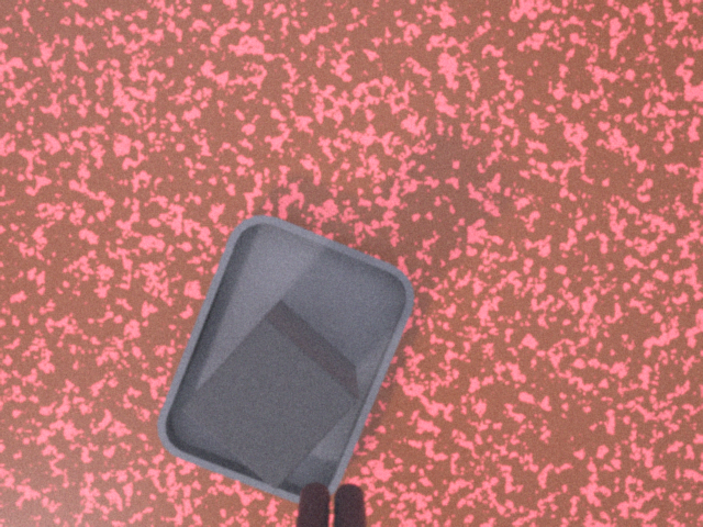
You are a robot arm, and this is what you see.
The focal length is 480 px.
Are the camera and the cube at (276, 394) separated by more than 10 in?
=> no
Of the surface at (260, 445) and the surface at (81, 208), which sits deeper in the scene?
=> the surface at (81, 208)
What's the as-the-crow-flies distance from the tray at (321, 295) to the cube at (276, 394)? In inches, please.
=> roughly 2.7 in
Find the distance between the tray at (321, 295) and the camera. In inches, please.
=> roughly 10.3 in
